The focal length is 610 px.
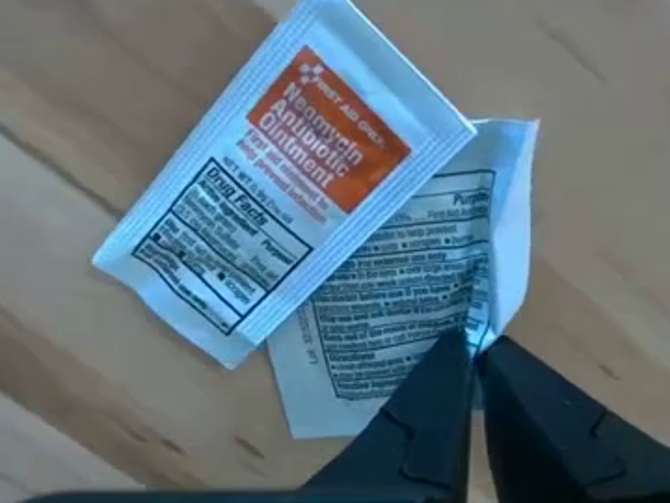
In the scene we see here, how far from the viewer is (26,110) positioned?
0.12 meters

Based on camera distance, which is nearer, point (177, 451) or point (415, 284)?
point (415, 284)

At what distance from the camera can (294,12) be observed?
0.10 metres

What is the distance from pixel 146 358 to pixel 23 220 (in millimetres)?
35

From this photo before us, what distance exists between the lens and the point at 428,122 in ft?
0.34

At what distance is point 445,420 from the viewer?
0.232 ft

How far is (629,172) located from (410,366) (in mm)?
56

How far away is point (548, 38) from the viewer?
99 mm

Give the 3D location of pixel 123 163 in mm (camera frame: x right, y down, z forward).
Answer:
(-38, -16, 117)

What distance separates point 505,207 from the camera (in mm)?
105

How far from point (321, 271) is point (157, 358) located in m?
0.04

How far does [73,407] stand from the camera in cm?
13.7

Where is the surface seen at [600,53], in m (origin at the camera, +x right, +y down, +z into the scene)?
(0.045, -0.034, 0.098)

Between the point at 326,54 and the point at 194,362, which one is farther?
the point at 194,362

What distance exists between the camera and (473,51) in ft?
0.33

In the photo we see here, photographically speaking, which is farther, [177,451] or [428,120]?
[177,451]

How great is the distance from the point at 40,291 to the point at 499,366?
9.2cm

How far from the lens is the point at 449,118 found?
0.10 meters

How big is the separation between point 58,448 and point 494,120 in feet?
0.38

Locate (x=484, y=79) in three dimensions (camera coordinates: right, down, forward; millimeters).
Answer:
(26, -30, 103)

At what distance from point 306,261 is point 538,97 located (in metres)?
0.05
